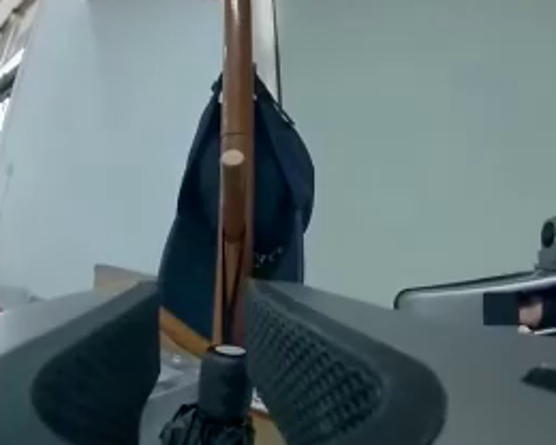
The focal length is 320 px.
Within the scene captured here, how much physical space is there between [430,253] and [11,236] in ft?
7.703

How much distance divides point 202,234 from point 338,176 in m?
0.861

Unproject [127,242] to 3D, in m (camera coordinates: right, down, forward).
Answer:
(-0.588, 0.102, 1.219)

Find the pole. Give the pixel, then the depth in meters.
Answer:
(234, 116), 0.299 meters

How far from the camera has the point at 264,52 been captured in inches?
47.99

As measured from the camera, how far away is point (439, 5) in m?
1.005

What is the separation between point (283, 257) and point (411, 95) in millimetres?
967

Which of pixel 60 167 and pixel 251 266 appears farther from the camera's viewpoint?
pixel 60 167

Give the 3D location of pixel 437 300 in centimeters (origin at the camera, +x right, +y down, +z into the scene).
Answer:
(10.4, 5.4, 21.5)

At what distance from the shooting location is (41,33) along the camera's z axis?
6.736 ft

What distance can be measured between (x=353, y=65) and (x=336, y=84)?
10.1 centimetres

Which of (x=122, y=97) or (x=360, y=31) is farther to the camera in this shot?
(x=122, y=97)

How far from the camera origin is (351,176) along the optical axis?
1.132 metres

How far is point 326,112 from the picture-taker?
1.175m

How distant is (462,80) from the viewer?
0.982 metres

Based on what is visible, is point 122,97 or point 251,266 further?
point 122,97

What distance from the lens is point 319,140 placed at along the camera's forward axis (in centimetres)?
118.0

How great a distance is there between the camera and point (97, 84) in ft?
4.858
